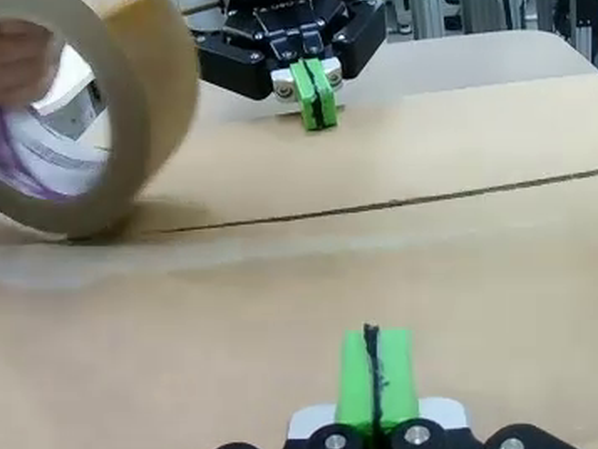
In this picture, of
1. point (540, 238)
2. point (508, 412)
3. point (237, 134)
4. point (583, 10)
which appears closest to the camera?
point (508, 412)

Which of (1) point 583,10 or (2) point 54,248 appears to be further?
(1) point 583,10

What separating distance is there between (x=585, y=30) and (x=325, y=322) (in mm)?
2191

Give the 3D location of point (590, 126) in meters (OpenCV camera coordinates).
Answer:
(0.143, -0.047, 0.272)

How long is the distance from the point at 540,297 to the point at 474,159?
3.77 inches

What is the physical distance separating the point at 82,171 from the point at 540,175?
205 mm

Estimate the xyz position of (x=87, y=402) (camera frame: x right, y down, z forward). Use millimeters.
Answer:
(-65, 55, 173)

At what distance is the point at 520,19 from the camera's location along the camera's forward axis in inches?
83.18

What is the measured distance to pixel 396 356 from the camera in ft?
0.44

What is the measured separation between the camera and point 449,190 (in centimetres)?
24.5

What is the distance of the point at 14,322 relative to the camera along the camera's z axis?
0.22 meters

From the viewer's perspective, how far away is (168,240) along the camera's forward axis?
0.25 m

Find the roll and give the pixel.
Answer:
[62,94]

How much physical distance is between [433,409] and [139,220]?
0.611 feet

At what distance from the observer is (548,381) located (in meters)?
0.15

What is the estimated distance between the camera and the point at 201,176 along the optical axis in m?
0.29

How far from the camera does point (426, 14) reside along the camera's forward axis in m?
2.01

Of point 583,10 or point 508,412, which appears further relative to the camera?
point 583,10
